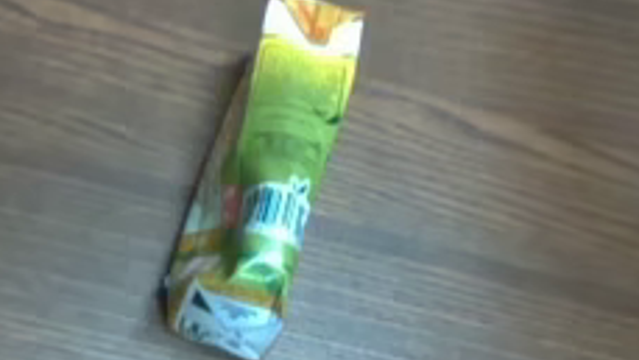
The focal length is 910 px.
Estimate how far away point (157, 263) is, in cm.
35.4
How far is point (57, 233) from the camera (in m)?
0.347
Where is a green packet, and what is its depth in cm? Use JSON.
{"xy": [232, 266], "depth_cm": 30.9}
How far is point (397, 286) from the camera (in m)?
0.380
